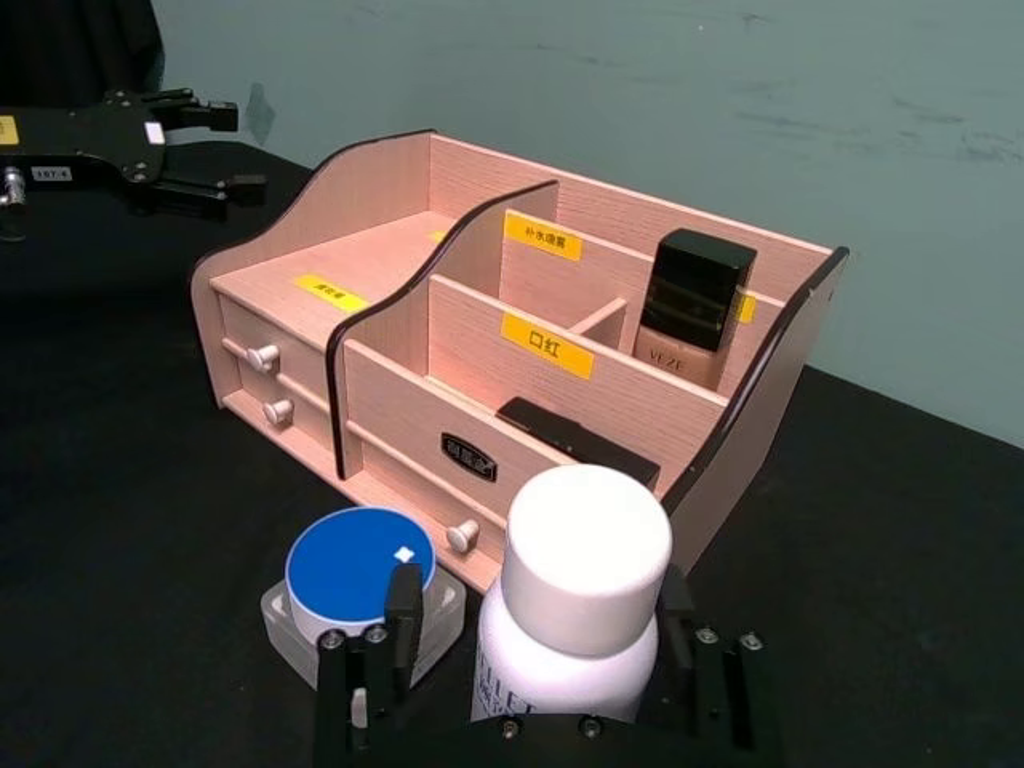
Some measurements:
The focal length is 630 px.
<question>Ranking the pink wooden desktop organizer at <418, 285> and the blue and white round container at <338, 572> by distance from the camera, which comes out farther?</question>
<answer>the pink wooden desktop organizer</answer>
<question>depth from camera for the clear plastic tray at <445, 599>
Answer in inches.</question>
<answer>10 inches</answer>
